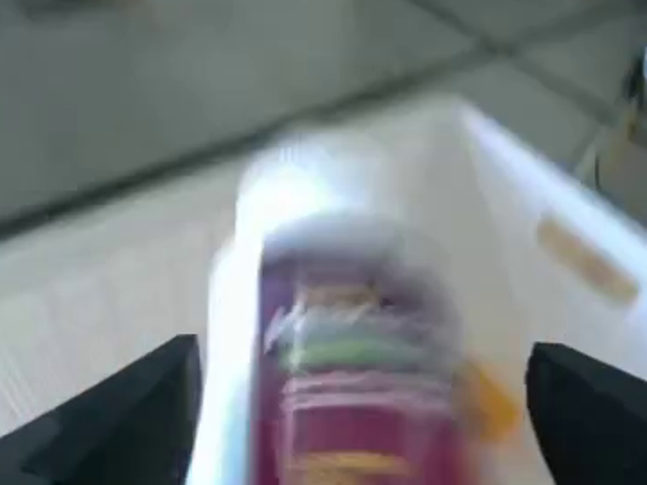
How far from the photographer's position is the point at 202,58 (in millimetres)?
2541

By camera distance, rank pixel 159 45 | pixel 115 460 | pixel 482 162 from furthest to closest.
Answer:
pixel 159 45 → pixel 482 162 → pixel 115 460

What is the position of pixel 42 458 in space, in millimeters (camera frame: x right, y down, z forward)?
(-30, 23, 61)

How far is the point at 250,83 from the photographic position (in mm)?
2477

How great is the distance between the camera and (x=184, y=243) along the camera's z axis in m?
0.348

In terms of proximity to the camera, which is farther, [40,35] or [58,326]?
[40,35]

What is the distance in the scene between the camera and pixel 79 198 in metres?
1.861

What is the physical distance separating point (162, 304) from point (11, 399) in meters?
0.099

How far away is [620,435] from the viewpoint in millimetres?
78

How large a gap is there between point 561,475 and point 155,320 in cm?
30.9

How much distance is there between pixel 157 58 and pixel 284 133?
69.4cm

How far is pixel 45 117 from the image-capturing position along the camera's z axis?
210.0 cm

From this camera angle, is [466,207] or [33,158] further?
[33,158]

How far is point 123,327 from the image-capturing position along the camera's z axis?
349 millimetres

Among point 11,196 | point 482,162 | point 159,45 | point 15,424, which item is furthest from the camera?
point 159,45

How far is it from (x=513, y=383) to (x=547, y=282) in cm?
10.5

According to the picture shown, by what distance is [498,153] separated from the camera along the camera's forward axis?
1.399 feet

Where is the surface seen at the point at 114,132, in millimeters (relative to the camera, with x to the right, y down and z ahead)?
(-765, -402, 2116)

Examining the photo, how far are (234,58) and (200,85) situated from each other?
10.63 inches

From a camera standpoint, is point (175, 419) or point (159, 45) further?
point (159, 45)

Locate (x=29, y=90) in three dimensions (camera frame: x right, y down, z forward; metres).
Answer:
(-1.112, -0.573, 2.184)

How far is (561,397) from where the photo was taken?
92mm

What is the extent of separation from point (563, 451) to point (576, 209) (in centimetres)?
33.0
